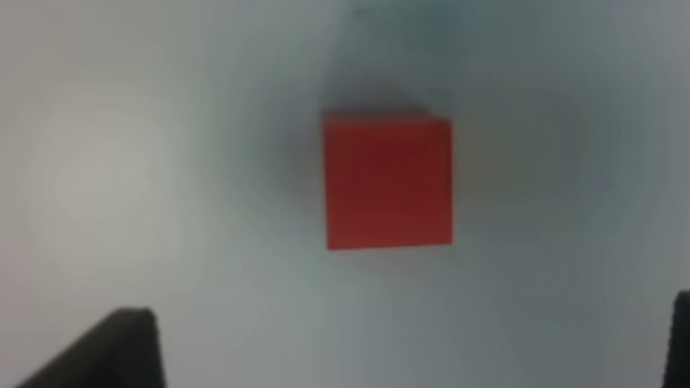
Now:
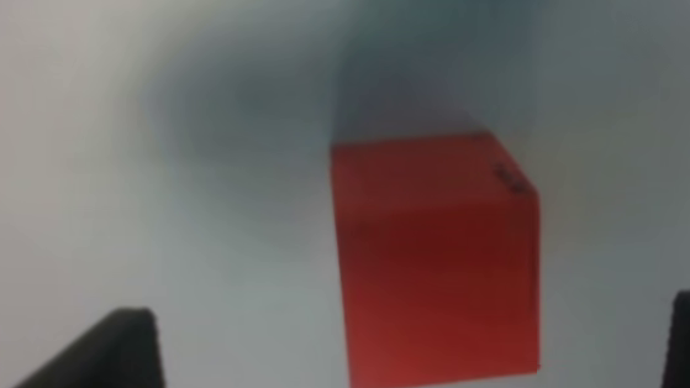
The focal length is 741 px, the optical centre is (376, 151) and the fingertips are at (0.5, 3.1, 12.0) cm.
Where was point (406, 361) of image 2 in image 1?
[365, 229]
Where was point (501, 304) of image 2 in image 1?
[427, 192]
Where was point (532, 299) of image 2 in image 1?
[446, 190]
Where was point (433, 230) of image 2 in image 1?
[384, 140]
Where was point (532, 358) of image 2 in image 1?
[447, 233]
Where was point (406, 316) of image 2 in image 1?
[366, 197]
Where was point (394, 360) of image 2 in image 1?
[357, 227]
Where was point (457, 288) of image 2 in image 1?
[399, 179]
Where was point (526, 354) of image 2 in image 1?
[442, 228]
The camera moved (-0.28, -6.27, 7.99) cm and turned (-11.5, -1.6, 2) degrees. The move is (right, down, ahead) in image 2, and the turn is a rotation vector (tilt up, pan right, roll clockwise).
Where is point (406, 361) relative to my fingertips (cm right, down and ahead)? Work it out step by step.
In image 1: (365, 229)
Lens distortion: small
Without the rotation = (365, 229) rotated by (11.5, 1.6, -2) degrees = (386, 80)
Shift in y = 80 - 361 = -281 px
Pixels from centre = 80 - 151 = -71 px
Depth = (focal length * move down - pixels from centre * move ahead) / shift = (741 * (-6.27) - (-71) * 7.99) / (-281) = (-4646.07 - (-567.29)) / (-281) = -4078.78 / (-281) = 14.5 cm
Right of the camera = (x - centre x) * depth / focal length = (406 - 376) * 14.5 / 741 = 0.6 cm
Down from the camera = (y - centre y) * depth / focal length = (361 - 151) * 14.5 / 741 = 4.1 cm
From the fingertips = (right, down, depth) - fingertips = (0.6, 4.1, 14.5) - (0.5, 3.1, 12.0) = (0.1, 1.0, 2.5) cm
Between the fingers? no
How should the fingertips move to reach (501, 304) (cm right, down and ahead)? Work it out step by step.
In image 1: (427, 192)
Lens distortion: small
Without the rotation = (427, 192) rotated by (11.5, 1.6, -2) degrees = (447, 40)
Shift in y = 40 - 304 = -264 px
Pixels from centre = 40 - 151 = -111 px
Depth = (focal length * move down - pixels from centre * move ahead) / shift = (741 * (-6.27) - (-111) * 7.99) / (-264) = (-4646.07 - (-886.89)) / (-264) = -3759.18 / (-264) = 14.2 cm
Right of the camera = (x - centre x) * depth / focal length = (501 - 376) * 14.2 / 741 = 2.4 cm
Down from the camera = (y - centre y) * depth / focal length = (304 - 151) * 14.2 / 741 = 2.9 cm
From the fingertips = (right, down, depth) - fingertips = (2.4, 2.9, 14.2) - (0.5, 3.1, 12.0) = (1.9, -0.2, 2.2) cm
Between the fingers? no
